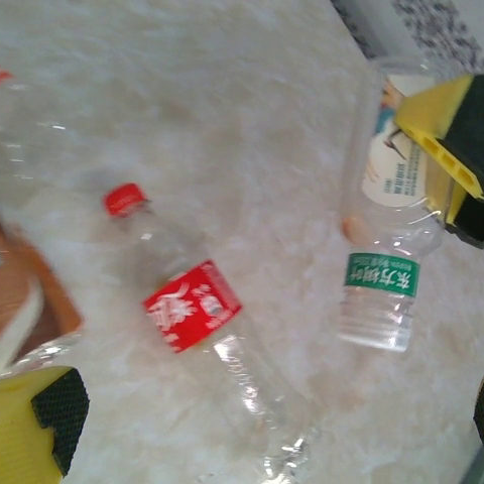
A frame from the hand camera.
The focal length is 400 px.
> Which arrow key, right or left, moves a cursor on this image from the brown-labelled bottle near (11, 292) toward the red-labelled bottle near (193, 308)?
right
> Seen from the camera, does reaching the red-labelled bottle near (193, 308) from its right put the hand between the brown-labelled bottle near (11, 292) and the red-labelled bottle near (193, 308)?
no
